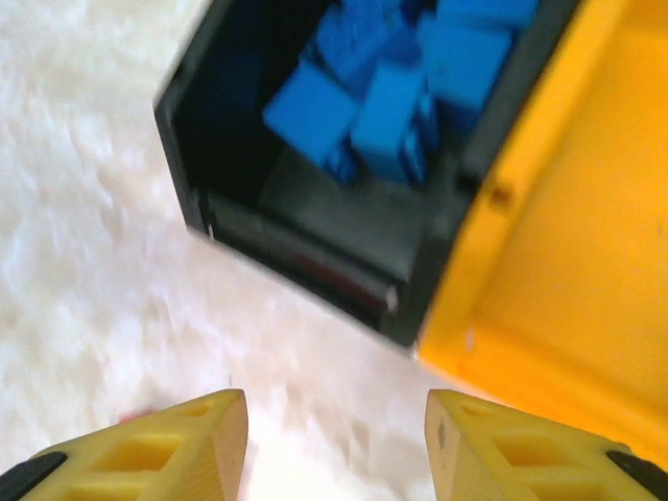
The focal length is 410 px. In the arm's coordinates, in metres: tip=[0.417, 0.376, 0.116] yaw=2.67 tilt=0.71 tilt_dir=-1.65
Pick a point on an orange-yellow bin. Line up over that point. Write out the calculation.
Orange-yellow bin: pixel (548, 318)
Where the gripper would land: (404, 373)
Offset right in the image: about 0.061 m
Offset up in the image: about 0.023 m
Image right, in the arm's axes = (cos(yaw), sin(yaw)) = (cos(2.67), sin(2.67)) = (-0.891, 0.454)
Image up, in the arm's axes = (-sin(yaw), cos(yaw)) = (-0.454, -0.891)
Move = offset right * image right + offset up * image up = 0.061 * (-0.891, 0.454) + 0.023 * (-0.454, -0.891) = (-0.065, 0.007) m
Target = tip + move = (0.417, 0.376) + (-0.065, 0.007) = (0.352, 0.383) m
Length of the move = sqrt((-0.065)^2 + 0.007^2) = 0.065 m
Already lined up (within 0.02 m)? 0.065 >= 0.02, so no
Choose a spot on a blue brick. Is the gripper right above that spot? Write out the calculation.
Blue brick: pixel (311, 114)
Where the gripper would land: (404, 373)
Offset right in the image: about -0.030 m
Offset up in the image: about 0.113 m
Image right, in the arm's axes = (cos(yaw), sin(yaw)) = (cos(2.67), sin(2.67)) = (-0.891, 0.454)
Image up, in the arm's axes = (-sin(yaw), cos(yaw)) = (-0.454, -0.891)
Move = offset right * image right + offset up * image up = -0.030 * (-0.891, 0.454) + 0.113 * (-0.454, -0.891) = (-0.025, -0.114) m
Target = tip + move = (0.417, 0.376) + (-0.025, -0.114) = (0.392, 0.262) m
Length of the move = sqrt((-0.025)^2 + (-0.114)^2) = 0.117 m
Lined up (within 0.02 m)? 0.117 >= 0.02, so no
